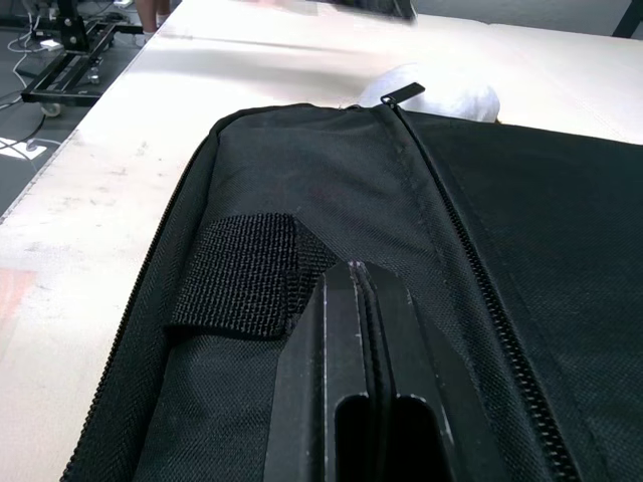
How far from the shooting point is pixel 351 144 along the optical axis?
0.156m

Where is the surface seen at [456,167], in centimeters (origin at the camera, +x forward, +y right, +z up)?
(14.8, 5.1, 2.7)

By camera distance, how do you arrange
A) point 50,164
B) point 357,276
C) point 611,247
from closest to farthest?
point 357,276 < point 611,247 < point 50,164

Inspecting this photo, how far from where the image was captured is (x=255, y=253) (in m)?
0.110

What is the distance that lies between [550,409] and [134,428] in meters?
0.083

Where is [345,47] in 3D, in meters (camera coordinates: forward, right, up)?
(0.425, 0.027, 0.208)

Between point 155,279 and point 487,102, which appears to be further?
point 487,102

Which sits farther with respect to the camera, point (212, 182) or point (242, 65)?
point (242, 65)

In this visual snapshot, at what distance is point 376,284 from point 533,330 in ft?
0.144

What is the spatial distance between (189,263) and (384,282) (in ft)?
0.205

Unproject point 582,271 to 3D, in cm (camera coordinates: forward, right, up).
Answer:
(11.1, 7.5, -0.9)

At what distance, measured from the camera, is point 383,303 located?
7.0 centimetres

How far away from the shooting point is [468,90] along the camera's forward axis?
0.242m

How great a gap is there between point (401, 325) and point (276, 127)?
0.131 m

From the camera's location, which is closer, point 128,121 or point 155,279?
point 155,279

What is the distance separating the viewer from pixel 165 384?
0.297 feet

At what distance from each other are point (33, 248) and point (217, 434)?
15.7 centimetres

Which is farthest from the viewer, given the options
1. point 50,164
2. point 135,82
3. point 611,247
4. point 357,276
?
point 135,82

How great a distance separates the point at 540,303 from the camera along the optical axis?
100 millimetres

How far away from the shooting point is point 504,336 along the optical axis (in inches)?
3.41

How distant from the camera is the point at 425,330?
0.066 meters

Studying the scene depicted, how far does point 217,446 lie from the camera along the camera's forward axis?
0.078m

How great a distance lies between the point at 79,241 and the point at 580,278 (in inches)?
8.08
